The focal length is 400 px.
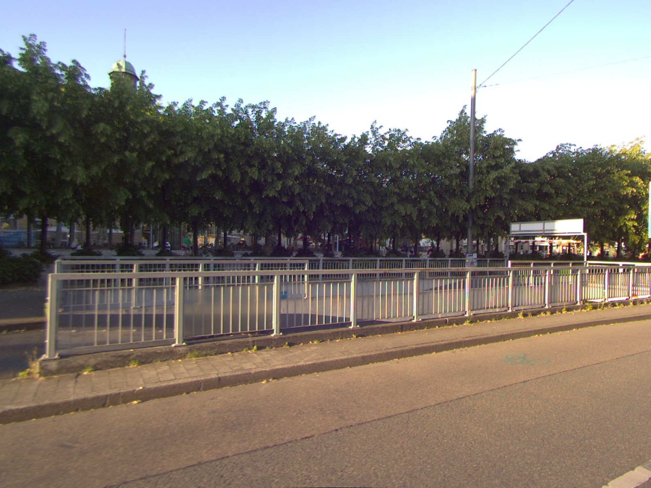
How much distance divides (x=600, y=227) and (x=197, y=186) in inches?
899

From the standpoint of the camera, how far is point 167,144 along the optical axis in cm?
1697

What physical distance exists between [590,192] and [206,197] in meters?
21.6

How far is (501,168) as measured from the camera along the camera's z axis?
20248 mm

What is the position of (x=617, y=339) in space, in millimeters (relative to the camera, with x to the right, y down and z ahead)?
(5005, 1576, 6731)

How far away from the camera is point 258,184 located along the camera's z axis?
57.2 feet

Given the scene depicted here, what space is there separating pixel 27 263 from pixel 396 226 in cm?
1494

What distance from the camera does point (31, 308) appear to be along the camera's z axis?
8.53m

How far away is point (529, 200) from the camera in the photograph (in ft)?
71.2

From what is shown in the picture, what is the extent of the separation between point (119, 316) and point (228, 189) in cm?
973

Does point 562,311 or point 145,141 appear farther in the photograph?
point 145,141

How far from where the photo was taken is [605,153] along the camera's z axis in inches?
994

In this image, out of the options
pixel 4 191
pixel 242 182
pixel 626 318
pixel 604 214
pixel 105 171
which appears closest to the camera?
pixel 626 318

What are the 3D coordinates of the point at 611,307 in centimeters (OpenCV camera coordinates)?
(729, 155, 998)

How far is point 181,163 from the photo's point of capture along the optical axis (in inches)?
629

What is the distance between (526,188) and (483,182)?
11.3ft

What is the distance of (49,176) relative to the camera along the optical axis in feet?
43.1

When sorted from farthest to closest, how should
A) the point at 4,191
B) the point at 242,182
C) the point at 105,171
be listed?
the point at 242,182 > the point at 105,171 > the point at 4,191

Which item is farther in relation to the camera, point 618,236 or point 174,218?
point 618,236

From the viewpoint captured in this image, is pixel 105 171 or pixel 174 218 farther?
pixel 174 218

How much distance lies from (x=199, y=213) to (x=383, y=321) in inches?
370

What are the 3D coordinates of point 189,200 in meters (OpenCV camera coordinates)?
(-5.56, -1.70, 16.58)

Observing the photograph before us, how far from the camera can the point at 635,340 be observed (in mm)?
6747
